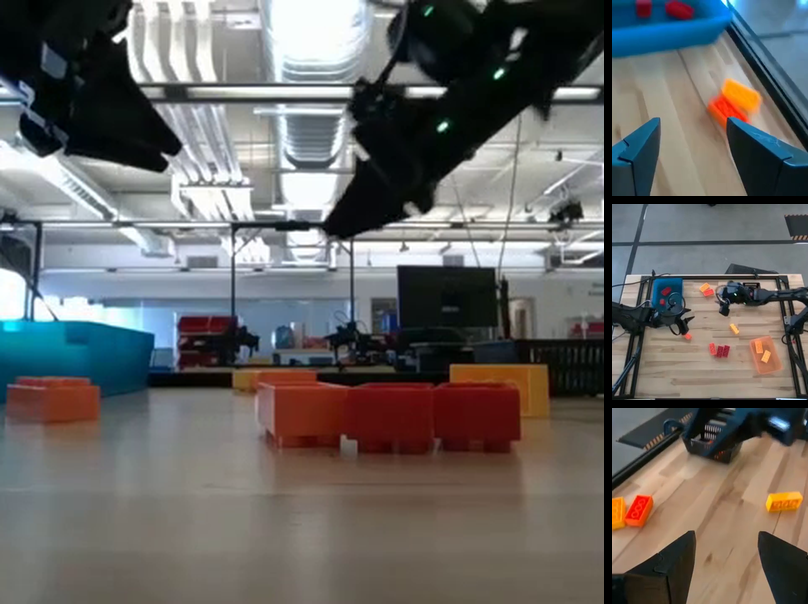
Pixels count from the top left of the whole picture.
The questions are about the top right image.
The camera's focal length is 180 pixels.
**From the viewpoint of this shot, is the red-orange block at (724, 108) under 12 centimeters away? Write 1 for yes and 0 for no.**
0

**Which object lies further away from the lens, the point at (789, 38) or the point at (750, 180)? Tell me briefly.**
My answer is the point at (789, 38).

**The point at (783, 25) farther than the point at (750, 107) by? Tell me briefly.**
It's 191.5 centimeters deeper.

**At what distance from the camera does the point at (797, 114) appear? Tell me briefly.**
Maybe 32.8 centimeters.

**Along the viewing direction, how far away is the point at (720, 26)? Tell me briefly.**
About 34.9 centimeters from the camera.

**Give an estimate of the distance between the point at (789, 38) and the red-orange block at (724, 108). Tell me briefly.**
Somewhere around 211.2 centimeters.

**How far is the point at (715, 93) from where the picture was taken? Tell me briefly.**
Roughly 32.1 centimeters from the viewpoint.

